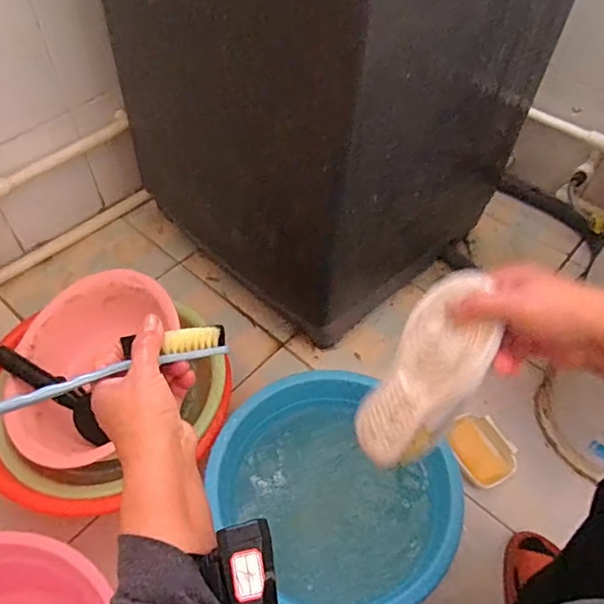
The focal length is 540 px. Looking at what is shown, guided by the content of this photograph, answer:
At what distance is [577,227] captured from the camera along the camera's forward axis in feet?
4.15

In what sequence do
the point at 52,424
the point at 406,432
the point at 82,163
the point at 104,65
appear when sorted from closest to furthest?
the point at 406,432 < the point at 52,424 < the point at 104,65 < the point at 82,163

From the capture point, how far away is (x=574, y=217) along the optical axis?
1259mm

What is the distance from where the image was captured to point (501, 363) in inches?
16.61

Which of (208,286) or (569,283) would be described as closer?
(569,283)

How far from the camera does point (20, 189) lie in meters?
1.06

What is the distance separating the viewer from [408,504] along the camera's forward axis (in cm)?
77.1

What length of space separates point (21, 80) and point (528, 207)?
1094mm

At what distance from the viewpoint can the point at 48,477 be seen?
74.8 centimetres

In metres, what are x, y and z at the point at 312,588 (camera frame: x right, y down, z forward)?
(0.013, 0.367, 0.695)

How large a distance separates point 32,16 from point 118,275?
0.46m

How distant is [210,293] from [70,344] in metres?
0.34

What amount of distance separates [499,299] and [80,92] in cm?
92.8

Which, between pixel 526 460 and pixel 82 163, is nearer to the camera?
pixel 526 460

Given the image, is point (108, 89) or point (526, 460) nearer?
point (526, 460)

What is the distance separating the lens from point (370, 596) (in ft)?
2.21

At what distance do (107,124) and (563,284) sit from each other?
3.190 feet

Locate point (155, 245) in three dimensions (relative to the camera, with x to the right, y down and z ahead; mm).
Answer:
(-319, -124, 1182)

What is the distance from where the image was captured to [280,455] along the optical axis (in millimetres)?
792

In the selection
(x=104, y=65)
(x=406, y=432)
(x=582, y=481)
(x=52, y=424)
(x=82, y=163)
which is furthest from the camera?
(x=82, y=163)

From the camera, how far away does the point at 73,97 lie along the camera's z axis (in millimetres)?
1026

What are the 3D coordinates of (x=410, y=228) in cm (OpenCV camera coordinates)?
(20.2, -13.7, 101.2)

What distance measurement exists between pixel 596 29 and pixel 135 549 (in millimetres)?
1186
